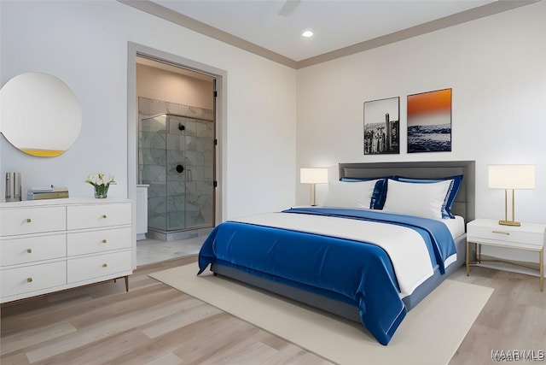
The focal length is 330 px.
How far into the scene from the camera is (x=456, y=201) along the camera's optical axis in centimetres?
392

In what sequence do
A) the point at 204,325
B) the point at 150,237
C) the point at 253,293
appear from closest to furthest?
the point at 204,325
the point at 253,293
the point at 150,237

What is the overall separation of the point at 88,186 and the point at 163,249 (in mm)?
1666

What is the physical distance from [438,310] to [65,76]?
379cm

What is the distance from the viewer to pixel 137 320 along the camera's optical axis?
2.32 metres

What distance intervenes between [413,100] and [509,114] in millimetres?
1085

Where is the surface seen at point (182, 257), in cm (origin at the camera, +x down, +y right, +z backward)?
(94, -113, -412)

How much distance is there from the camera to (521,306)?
2.56 m

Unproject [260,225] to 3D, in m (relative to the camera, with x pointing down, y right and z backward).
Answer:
(0.39, -0.11, -3.00)

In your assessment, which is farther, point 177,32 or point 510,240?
point 177,32

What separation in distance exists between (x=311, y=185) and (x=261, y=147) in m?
1.03

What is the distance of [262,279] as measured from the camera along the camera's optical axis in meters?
2.82

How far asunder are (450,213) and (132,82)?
3846mm

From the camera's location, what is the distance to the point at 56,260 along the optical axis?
8.18ft

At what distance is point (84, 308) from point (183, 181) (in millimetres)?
3463

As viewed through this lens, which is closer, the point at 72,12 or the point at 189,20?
the point at 72,12

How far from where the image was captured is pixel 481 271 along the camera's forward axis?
3492 millimetres

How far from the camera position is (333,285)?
226cm

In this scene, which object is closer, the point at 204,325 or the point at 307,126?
the point at 204,325

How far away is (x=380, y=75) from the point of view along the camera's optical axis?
4.60 meters

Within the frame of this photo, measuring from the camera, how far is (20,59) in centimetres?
279

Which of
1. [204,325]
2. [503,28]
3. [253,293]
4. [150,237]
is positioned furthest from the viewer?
[150,237]

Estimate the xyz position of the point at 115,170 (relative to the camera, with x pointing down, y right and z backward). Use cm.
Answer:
(-12, -163, -338)
